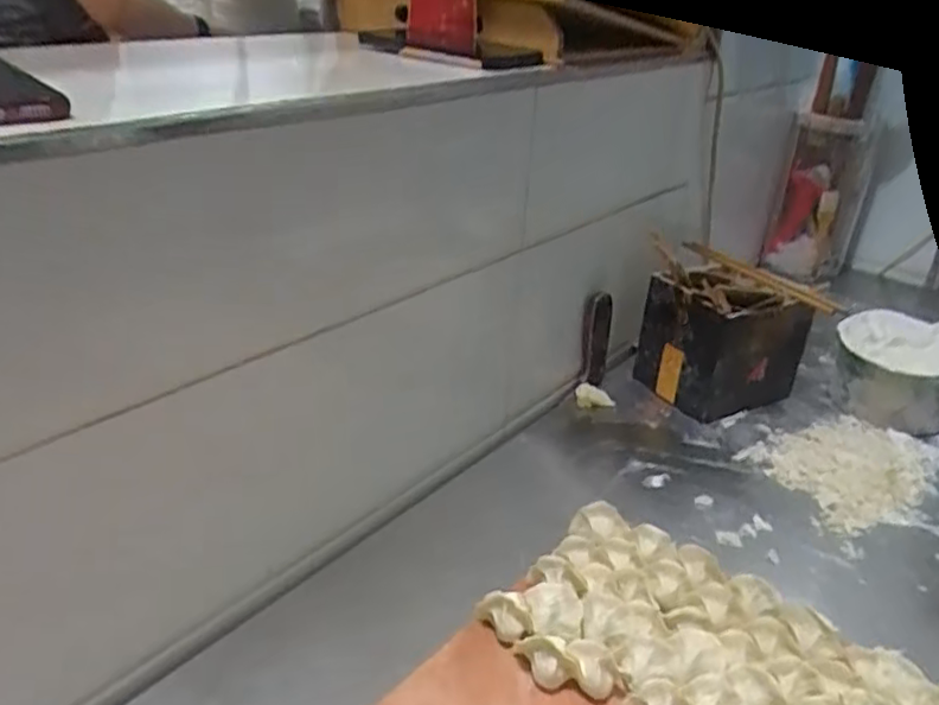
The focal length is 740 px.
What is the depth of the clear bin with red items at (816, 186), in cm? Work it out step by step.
Edge pixels: (842, 117), (797, 279)
Physical span ≈ 27.0 cm
Apparent span = √((842 − 797)² + (279 − 117)²) = 168 px
Distance = focal length × physical span / apparent span = 740 × 27.0 / 168 = 118.9 cm
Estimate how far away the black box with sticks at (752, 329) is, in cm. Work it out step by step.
Edge pixels: (654, 237), (846, 312)
Physical span ≈ 24.1 cm
Apparent span = √((846 − 654)² + (312 − 237)²) = 206 px
Distance = focal length × physical span / apparent span = 740 × 24.1 / 206 = 86.6 cm
